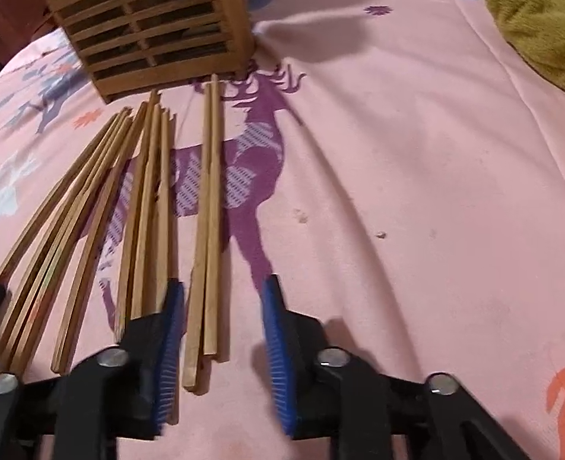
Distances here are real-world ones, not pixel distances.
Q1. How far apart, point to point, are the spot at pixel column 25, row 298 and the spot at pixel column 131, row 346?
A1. 15.6 cm

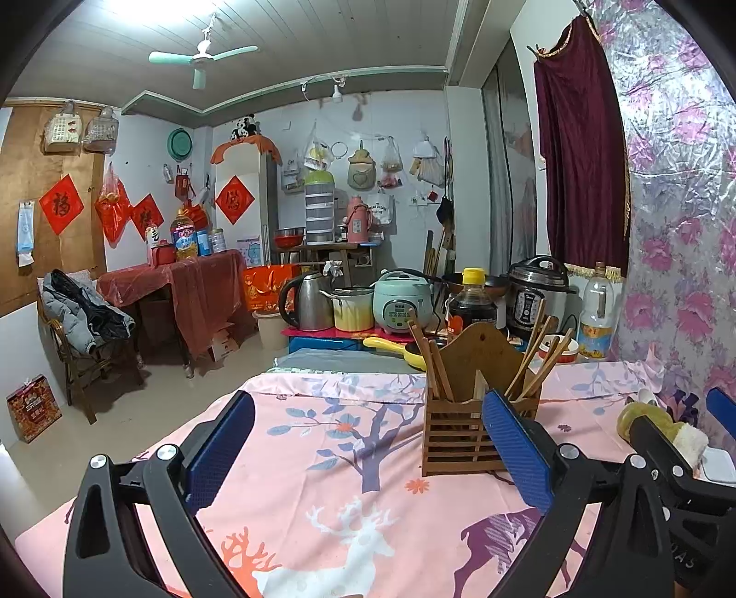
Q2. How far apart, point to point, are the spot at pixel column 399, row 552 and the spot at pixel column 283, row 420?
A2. 31.9 cm

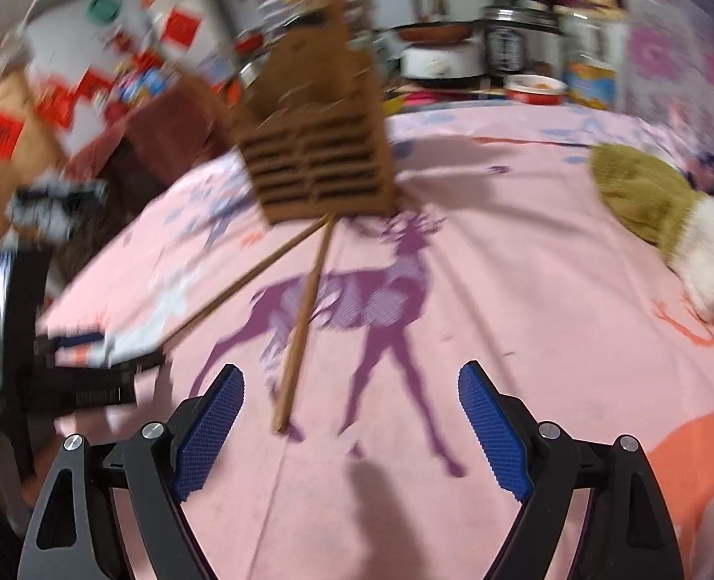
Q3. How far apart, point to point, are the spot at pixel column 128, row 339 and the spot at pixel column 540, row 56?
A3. 99.3 cm

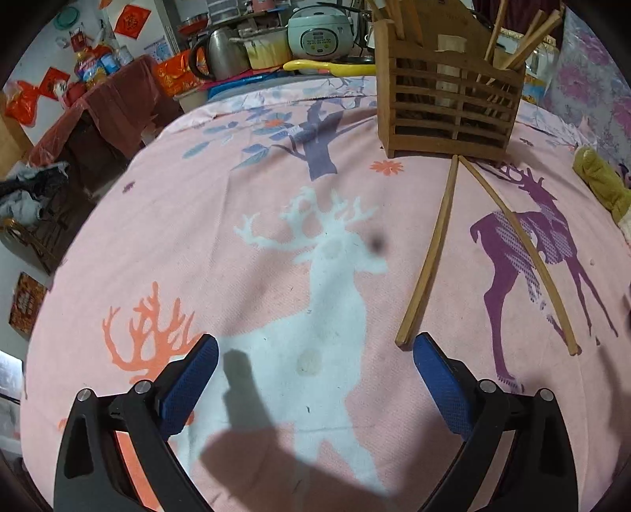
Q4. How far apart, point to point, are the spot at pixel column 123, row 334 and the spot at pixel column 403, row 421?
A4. 18.7 cm

